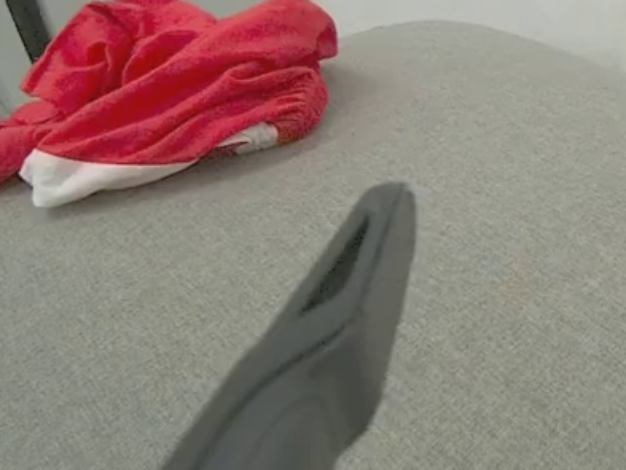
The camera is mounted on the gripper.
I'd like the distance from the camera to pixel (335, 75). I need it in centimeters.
About 54.8 centimeters.
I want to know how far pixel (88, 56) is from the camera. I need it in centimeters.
That's 49.9 centimeters.
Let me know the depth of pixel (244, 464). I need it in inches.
The camera is 3.1 inches from pixel (244, 464).
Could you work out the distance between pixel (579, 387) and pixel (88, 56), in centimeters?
The distance is about 35.0 centimeters.
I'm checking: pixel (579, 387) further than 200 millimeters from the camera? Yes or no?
Yes.
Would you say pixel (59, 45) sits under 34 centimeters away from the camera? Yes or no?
No.
